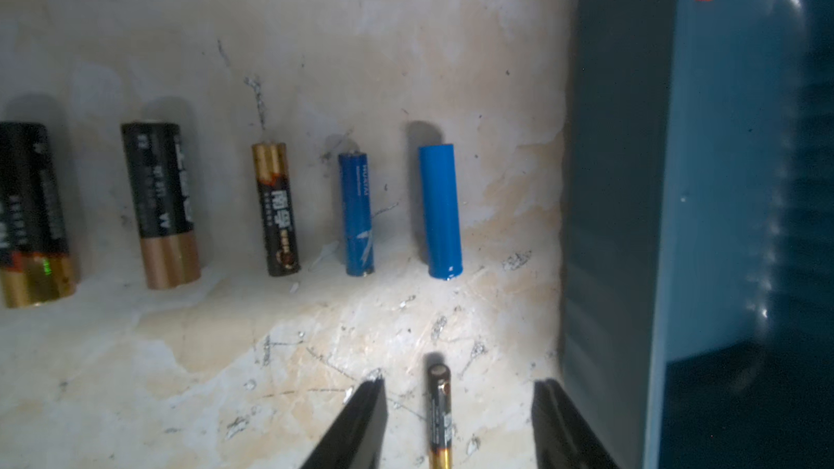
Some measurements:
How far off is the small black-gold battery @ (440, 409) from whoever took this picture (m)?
approximately 0.145 m
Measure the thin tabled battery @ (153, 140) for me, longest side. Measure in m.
approximately 0.047 m
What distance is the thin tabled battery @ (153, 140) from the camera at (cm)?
approximately 10.3 cm
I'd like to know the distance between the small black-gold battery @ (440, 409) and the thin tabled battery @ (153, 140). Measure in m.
approximately 0.135 m
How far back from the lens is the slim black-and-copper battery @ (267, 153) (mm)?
approximately 115 mm
